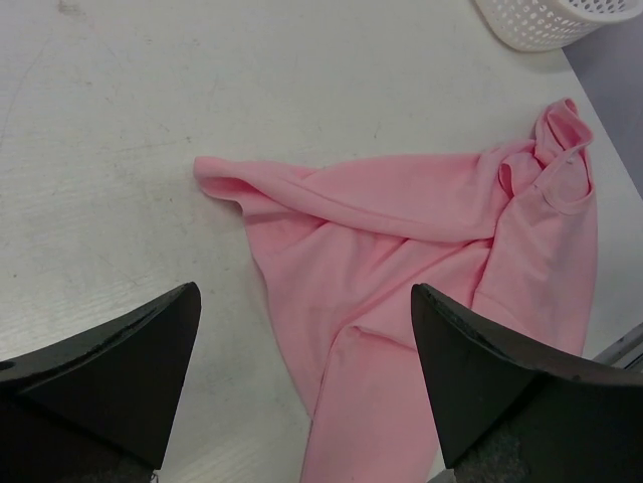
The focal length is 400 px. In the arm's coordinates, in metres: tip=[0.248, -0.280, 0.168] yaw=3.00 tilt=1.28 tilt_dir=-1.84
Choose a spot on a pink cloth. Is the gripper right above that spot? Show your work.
Pink cloth: at (492, 226)
Spot straight below the gripper: (230, 338)
Offset right in the picture ≈ 0.235 m
Offset up in the picture ≈ 0.118 m
Picture right, in the arm's axes = (cos(yaw), sin(yaw)) = (cos(3.00), sin(3.00)) = (-0.990, 0.141)
Picture up, in the arm's axes = (-sin(yaw), cos(yaw)) = (-0.141, -0.990)
Move = offset right × picture right + offset up × picture up = 0.235 × (-0.990, 0.141) + 0.118 × (-0.141, -0.990) = (-0.249, -0.084) m
Target = tip + move = (0.248, -0.280) + (-0.249, -0.084) = (-0.001, -0.364) m
Distance to move = √((-0.249)² + (-0.084)²) = 0.263 m
Lined up (within 0.02 m)? 0.263 ≥ 0.02, so no
